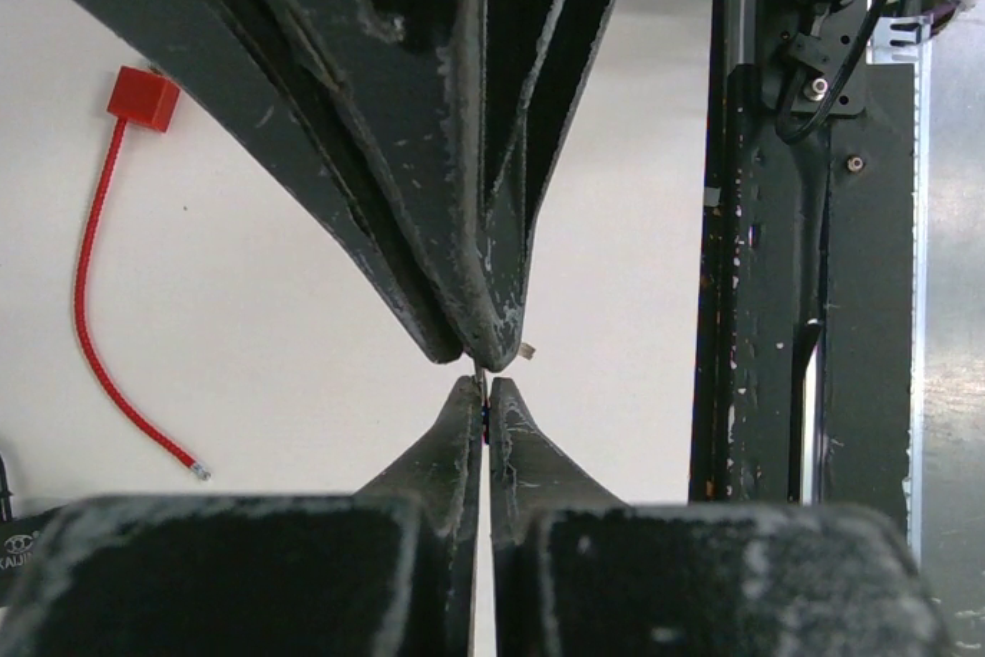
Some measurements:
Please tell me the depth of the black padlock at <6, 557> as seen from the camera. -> Roughly 0.357m
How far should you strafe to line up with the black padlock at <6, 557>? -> 0.284m to the left
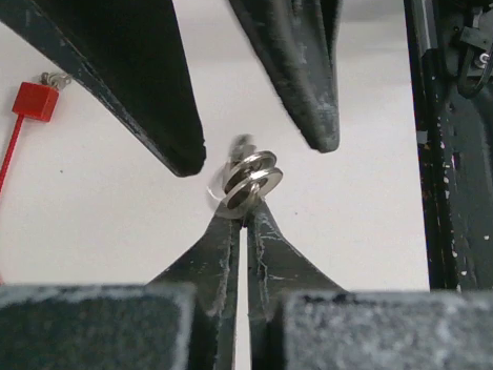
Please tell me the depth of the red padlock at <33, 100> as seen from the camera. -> Roughly 0.423m
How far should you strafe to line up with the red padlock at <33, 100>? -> 0.202m to the left
